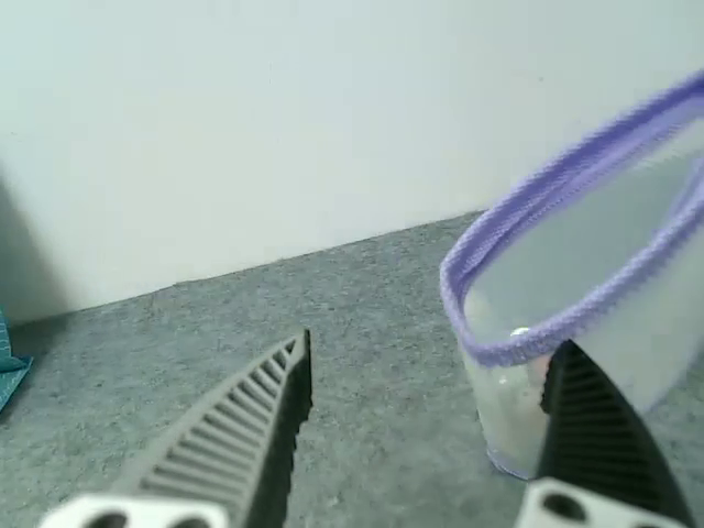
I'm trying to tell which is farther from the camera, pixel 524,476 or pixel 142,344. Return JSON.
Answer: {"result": "pixel 142,344"}
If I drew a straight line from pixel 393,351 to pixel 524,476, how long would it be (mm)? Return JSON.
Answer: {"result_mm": 135}
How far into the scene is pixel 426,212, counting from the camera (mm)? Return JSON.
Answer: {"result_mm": 546}
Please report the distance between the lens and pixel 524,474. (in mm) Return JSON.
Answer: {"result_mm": 278}
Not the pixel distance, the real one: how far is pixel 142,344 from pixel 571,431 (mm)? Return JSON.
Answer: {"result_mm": 424}
